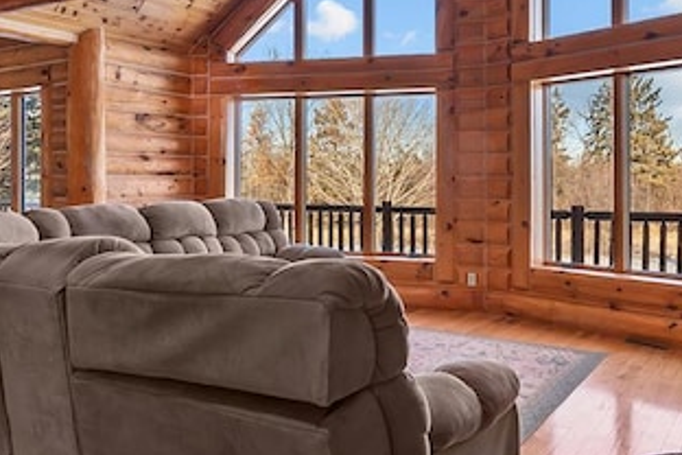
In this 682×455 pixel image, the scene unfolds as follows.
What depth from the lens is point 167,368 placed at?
141 centimetres

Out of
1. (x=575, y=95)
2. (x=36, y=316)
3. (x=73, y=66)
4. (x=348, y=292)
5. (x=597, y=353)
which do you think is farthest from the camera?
(x=73, y=66)

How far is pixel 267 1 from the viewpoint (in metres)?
6.81

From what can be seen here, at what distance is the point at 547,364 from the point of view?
14.0 feet

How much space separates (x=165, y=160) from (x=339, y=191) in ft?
6.11

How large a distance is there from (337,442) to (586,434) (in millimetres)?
2333

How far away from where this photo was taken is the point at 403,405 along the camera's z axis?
1309 millimetres

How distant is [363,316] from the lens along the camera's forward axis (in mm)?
1236

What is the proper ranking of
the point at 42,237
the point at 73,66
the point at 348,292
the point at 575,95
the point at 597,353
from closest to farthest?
the point at 348,292 → the point at 42,237 → the point at 597,353 → the point at 575,95 → the point at 73,66

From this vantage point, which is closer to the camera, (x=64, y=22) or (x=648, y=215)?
(x=648, y=215)

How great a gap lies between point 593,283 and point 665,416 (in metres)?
1.98

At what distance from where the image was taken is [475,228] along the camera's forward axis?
5943mm

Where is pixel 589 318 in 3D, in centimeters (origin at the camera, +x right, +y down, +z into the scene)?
(192, 69, 521)

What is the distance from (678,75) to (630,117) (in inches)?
18.0

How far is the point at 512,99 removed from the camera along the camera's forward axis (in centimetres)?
565

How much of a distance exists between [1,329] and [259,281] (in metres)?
0.84

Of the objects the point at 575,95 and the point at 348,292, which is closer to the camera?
the point at 348,292

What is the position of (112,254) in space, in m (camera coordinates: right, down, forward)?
(-0.53, 0.06, 1.65)

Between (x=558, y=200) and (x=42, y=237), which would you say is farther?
(x=558, y=200)

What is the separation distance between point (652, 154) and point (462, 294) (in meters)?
1.98

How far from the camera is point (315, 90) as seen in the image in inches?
260

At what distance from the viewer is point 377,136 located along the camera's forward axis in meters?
6.56

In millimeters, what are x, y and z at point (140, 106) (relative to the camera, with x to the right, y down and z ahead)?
(-1979, -1218, 6928)
